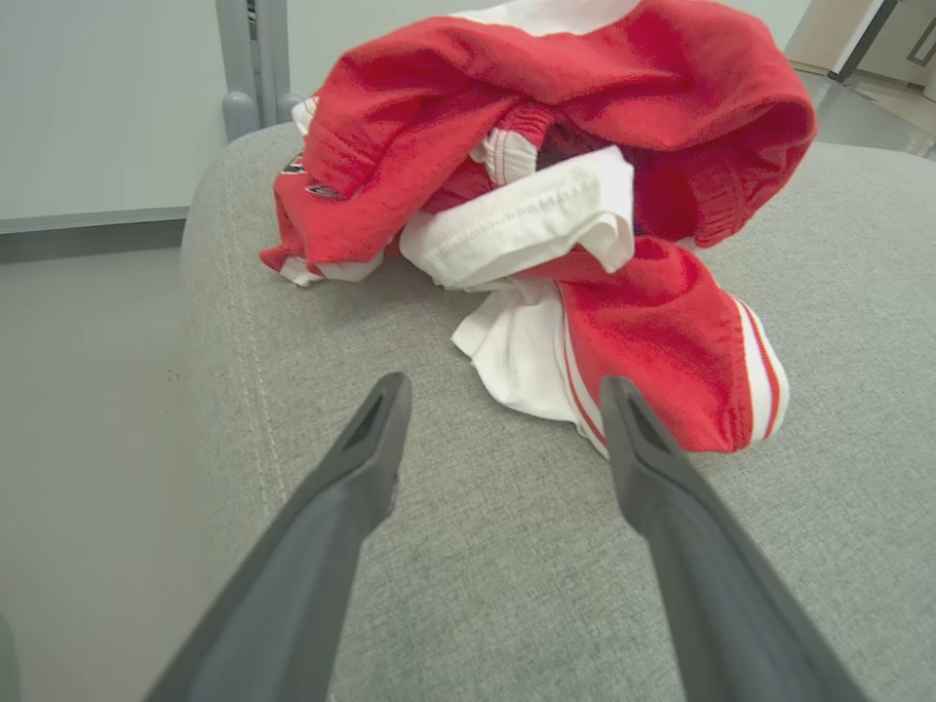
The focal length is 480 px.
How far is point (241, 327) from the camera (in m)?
0.231
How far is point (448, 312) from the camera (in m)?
0.223
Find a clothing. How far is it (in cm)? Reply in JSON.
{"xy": [643, 91], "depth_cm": 16.7}
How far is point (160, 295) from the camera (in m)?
0.638
